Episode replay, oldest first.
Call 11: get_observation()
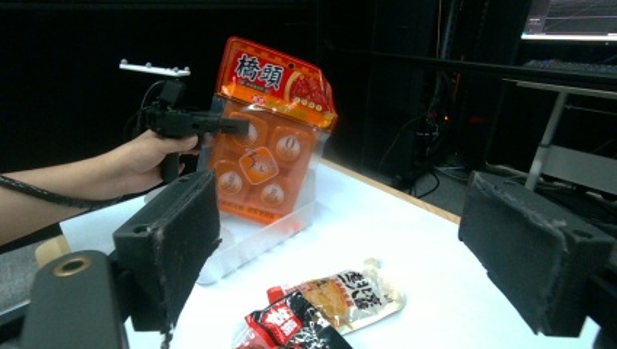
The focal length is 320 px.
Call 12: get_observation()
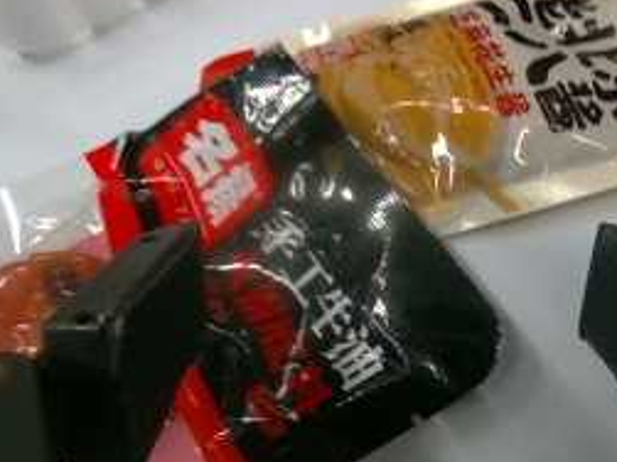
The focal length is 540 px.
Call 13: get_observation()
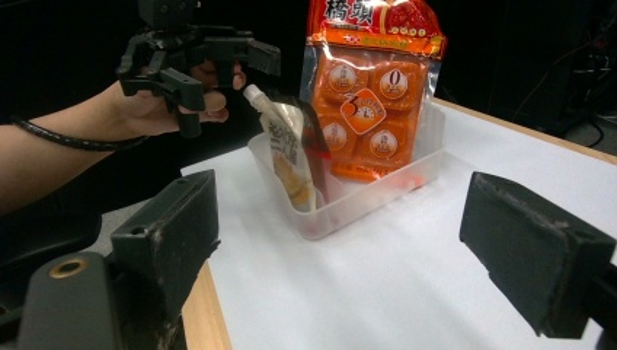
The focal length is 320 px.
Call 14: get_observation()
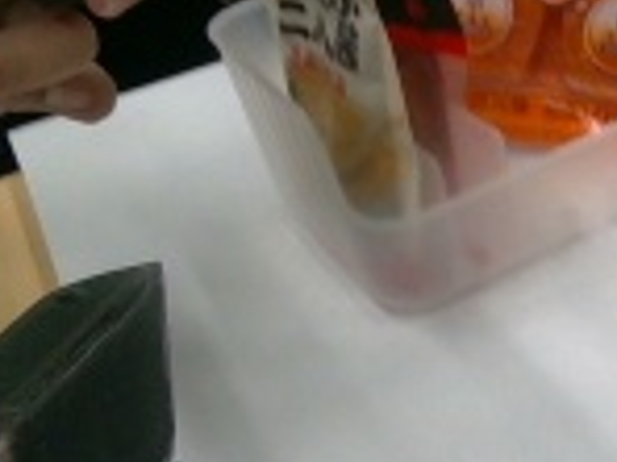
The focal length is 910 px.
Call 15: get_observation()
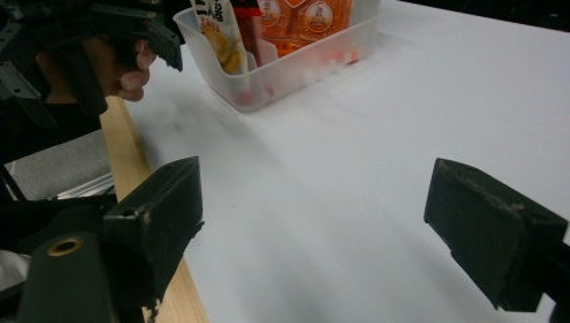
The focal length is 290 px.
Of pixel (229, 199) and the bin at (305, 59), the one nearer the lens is pixel (229, 199).
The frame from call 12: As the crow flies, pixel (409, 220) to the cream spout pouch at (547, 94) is six centimetres.
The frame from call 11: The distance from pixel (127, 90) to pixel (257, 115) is ninety-four centimetres.
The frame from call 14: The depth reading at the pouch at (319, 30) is thirty-three centimetres.
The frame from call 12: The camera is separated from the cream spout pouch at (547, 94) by fourteen centimetres.
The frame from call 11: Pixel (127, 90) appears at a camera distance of one hundred sixteen centimetres.
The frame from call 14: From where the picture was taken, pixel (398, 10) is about thirty-two centimetres away.
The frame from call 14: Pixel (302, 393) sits thirty-three centimetres from the camera.
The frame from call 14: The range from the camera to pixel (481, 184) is thirty-two centimetres.
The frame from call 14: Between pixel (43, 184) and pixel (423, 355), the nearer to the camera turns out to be pixel (423, 355).
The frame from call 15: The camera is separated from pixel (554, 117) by twenty-six centimetres.
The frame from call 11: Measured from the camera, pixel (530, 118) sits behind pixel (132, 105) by fifty-six centimetres.
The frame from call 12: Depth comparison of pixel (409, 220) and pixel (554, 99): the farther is pixel (554, 99).
